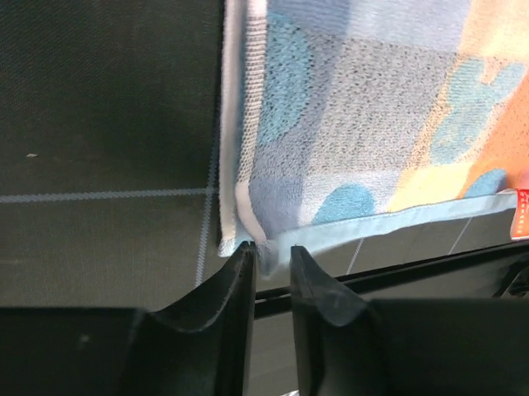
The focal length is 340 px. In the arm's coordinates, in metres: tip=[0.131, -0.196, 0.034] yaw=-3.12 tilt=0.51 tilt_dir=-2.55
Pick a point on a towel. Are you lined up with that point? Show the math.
Towel: pixel (379, 117)
Spot straight below the gripper: (256, 230)
Offset right in the image: about 0.060 m
Offset up in the image: about 0.048 m
Image right, in the arm's axes = (cos(yaw), sin(yaw)) = (cos(-3.12), sin(-3.12)) = (-1.000, -0.022)
Image up, in the arm's axes = (-sin(yaw), cos(yaw)) = (0.022, -1.000)
Move = offset right * image right + offset up * image up = 0.060 * (-1.000, -0.022) + 0.048 * (0.022, -1.000) = (-0.059, -0.049) m
Target = tip + move = (0.131, -0.196) + (-0.059, -0.049) = (0.072, -0.245) m
Length of the move = sqrt((-0.059)^2 + (-0.049)^2) = 0.077 m
Lined up (within 0.02 m)? 0.077 >= 0.02, so no
